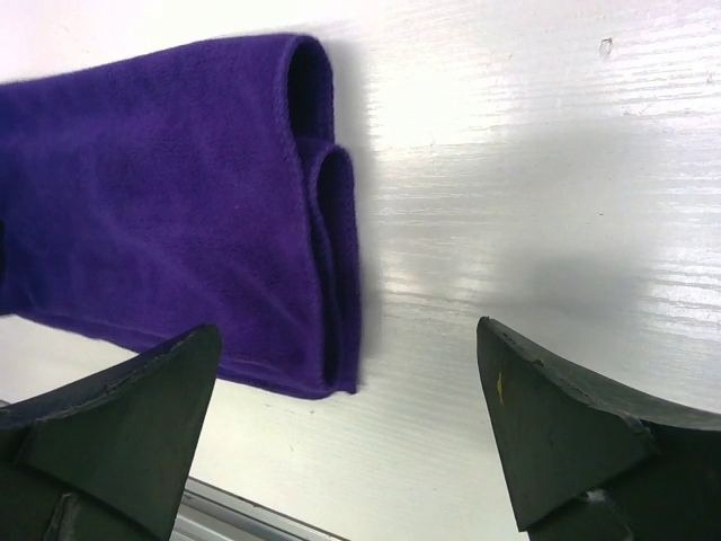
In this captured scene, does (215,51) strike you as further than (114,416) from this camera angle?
Yes

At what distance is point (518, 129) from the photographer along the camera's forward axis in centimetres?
15.2

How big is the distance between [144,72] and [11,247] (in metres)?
0.21

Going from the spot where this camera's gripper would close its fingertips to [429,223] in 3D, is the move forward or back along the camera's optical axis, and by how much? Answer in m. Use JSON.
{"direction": "forward", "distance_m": 0.028}

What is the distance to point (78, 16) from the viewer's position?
24.1cm

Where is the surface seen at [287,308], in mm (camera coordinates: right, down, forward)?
(-34, 16, 201)

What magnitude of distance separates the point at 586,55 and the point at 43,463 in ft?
0.55

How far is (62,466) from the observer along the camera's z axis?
0.233ft

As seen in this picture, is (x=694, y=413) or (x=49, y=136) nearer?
(x=694, y=413)

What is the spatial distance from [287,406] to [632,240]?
18.4 cm

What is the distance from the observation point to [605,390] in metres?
0.09

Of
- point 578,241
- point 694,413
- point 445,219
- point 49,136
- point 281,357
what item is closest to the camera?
point 694,413

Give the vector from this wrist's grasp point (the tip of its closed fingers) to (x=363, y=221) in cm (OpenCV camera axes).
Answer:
(0.5, -4.2, 4.2)

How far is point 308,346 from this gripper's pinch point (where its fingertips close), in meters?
0.06

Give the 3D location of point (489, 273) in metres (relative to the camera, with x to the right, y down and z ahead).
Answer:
(0.049, 0.000, 0.171)

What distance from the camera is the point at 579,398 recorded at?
8.2 cm

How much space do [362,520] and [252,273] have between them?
5.80 inches

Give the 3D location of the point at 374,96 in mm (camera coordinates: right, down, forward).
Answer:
(5, -69, 174)

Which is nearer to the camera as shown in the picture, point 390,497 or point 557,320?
point 557,320

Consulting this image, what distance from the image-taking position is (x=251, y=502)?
284 millimetres

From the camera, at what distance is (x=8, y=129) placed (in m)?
0.28

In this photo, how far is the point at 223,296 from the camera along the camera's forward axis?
0.734 ft

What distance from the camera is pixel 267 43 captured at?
6.41 inches

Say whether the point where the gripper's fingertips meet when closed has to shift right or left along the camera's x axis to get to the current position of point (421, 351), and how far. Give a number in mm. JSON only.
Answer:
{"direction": "right", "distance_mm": 31}

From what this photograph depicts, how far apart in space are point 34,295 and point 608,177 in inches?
14.40

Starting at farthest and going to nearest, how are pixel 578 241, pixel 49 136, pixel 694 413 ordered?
pixel 49 136 > pixel 578 241 > pixel 694 413

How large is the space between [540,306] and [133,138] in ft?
0.66
